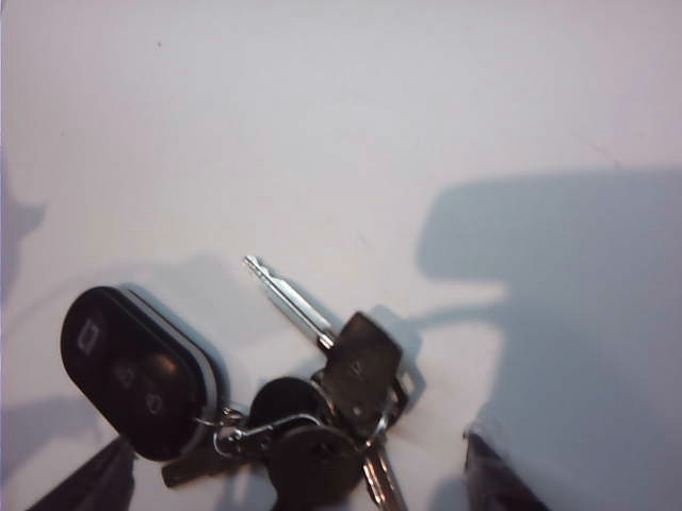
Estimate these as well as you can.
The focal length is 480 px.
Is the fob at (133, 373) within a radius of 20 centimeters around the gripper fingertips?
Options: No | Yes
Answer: Yes
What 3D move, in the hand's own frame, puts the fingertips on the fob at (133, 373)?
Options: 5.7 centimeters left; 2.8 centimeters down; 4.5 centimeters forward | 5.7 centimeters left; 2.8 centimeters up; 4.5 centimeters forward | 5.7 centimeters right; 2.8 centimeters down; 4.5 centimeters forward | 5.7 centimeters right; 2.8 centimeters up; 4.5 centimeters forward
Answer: 5.7 centimeters left; 2.8 centimeters down; 4.5 centimeters forward
